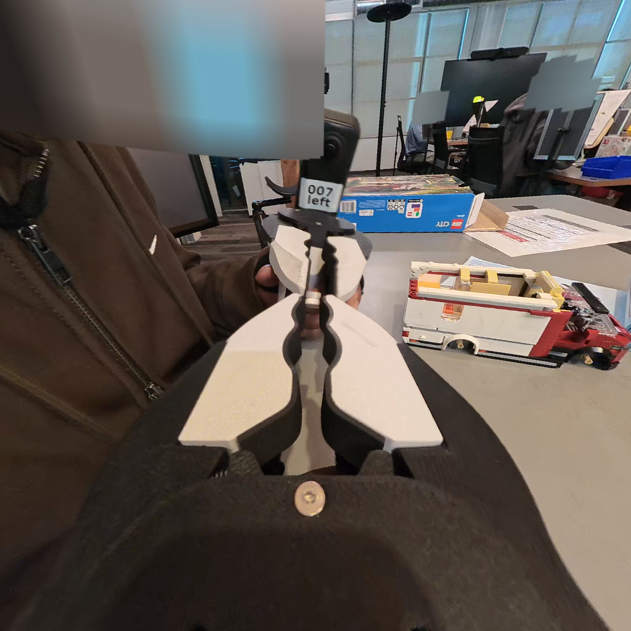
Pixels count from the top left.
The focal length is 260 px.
In terms of distance from the camera, does the point at column 76, row 401 exceed the point at column 352, row 231? Write 1 for yes and 0 for no.
0
Which is further off, the point at column 309, row 400 or the point at column 419, row 426?
The point at column 309, row 400.
Tell me the distance between the camera and the point at column 104, row 309. Use centimetres.
18.3 centimeters.
